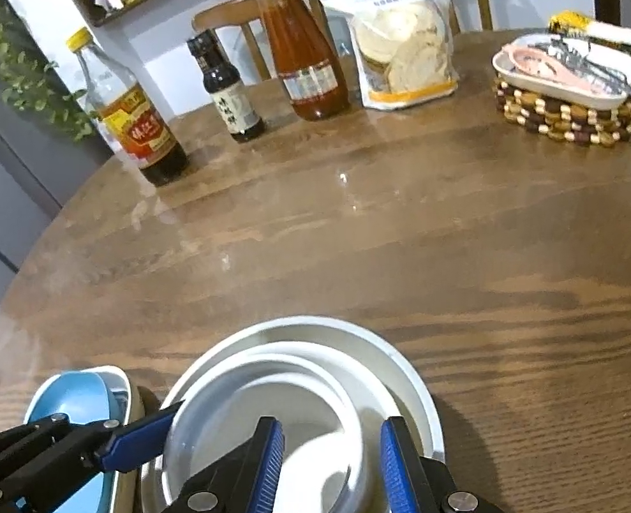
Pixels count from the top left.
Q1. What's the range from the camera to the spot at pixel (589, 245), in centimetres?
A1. 22 cm

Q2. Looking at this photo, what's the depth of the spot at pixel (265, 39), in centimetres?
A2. 117 cm

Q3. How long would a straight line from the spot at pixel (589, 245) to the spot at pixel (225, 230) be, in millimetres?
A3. 304 mm

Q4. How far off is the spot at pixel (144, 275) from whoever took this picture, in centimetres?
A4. 37 cm

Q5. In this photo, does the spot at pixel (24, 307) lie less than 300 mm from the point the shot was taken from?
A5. no

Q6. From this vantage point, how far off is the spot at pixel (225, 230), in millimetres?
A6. 364 mm

